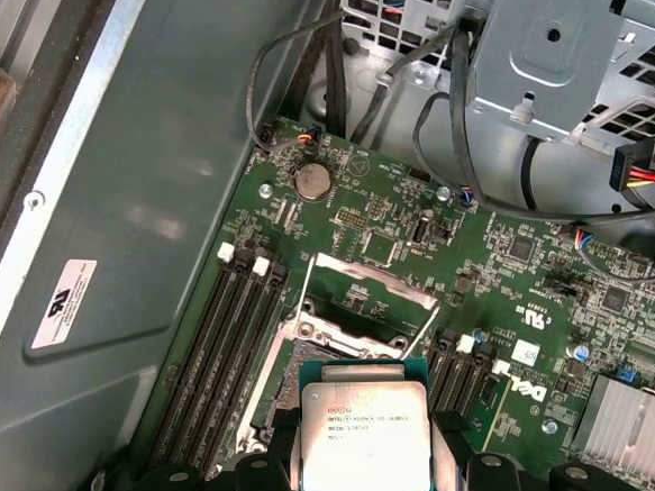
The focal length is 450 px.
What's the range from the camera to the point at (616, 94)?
0.220 m
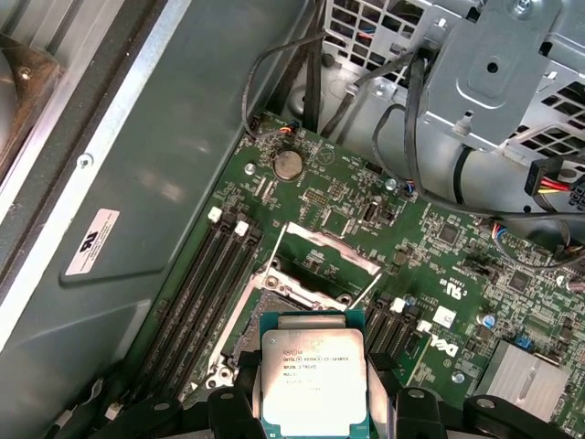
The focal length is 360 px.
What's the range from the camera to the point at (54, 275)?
0.136 m
